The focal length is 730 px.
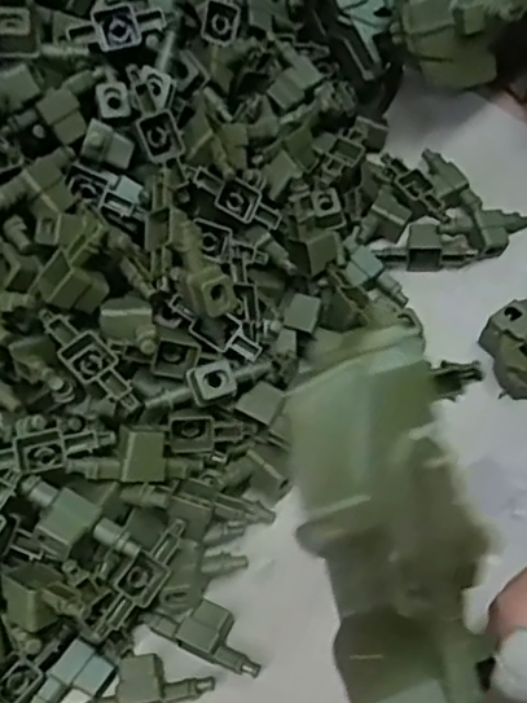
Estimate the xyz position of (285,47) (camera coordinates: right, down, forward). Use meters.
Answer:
(0.019, -0.203, 0.548)

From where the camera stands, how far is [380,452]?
0.19 metres

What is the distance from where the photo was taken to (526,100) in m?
0.56

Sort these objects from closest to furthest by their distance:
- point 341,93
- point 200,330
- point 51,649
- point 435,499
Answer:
point 435,499, point 51,649, point 200,330, point 341,93

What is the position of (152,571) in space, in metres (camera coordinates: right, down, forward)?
(-0.056, 0.112, 0.368)

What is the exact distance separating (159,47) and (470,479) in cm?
29.5

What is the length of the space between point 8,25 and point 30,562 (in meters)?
0.27

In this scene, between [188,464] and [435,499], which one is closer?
[435,499]

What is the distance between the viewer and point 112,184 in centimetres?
44.3

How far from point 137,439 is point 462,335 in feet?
0.74

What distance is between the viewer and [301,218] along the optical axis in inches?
17.63

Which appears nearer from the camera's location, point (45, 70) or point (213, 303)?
point (213, 303)

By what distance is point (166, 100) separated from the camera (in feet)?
1.42

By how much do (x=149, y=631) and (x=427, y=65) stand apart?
0.38 metres

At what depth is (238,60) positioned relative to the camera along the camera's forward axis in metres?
0.50

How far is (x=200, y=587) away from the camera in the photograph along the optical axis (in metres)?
0.37

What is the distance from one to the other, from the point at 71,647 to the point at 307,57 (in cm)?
42.1

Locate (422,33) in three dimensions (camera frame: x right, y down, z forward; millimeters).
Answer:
(100, -191, 481)

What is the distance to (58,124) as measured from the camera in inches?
17.15

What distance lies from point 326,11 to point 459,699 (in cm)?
47.4

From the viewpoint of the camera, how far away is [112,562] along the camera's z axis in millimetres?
359

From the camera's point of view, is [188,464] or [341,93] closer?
[188,464]

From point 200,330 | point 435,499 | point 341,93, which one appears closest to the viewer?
point 435,499
